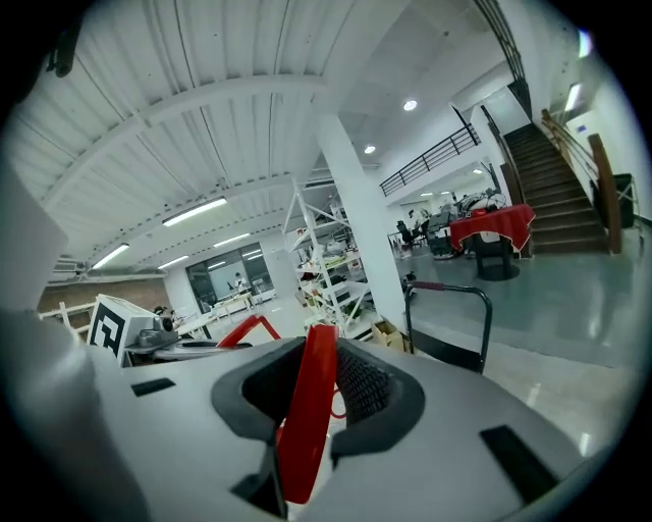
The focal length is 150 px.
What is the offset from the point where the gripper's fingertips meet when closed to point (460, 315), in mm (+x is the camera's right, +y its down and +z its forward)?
(1237, 398, 953)

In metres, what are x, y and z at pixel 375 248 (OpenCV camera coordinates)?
(0.516, -0.164, 1.459)

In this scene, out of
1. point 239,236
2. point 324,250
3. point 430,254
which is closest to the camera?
point 324,250

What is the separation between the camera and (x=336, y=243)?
1.754m

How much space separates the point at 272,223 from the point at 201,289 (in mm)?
3758

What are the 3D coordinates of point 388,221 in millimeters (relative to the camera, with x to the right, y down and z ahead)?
(3290, -2165, 7193)

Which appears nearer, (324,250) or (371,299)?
(324,250)

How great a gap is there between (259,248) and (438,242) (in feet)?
18.363

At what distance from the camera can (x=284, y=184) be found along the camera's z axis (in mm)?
2743

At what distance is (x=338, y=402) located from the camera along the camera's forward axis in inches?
40.27

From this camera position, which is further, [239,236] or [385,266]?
[239,236]

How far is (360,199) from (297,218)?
3.935 ft

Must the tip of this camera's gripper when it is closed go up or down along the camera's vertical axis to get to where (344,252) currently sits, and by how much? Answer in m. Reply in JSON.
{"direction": "up", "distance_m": 0.197}

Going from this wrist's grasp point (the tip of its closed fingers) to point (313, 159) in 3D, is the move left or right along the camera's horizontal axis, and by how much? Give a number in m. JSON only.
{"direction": "left", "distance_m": 0.148}

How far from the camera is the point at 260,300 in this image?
5.501 meters

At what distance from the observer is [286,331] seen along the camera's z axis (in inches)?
108.42

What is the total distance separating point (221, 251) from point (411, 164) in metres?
8.774

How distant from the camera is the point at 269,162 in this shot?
7.238 ft

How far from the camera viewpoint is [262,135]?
1.571 metres

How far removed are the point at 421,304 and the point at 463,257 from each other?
1.850 meters

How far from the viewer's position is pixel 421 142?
4724 millimetres

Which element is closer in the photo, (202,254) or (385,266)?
(385,266)

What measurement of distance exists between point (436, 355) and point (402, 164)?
8.094 m

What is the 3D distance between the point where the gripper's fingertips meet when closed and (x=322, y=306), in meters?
2.879

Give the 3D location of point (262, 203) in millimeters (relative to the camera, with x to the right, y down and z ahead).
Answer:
(-1544, -1570, 3613)

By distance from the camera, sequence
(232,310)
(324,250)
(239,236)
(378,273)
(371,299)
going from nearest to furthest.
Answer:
(378,273)
(324,250)
(371,299)
(239,236)
(232,310)

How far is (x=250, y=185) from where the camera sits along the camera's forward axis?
2.537 metres
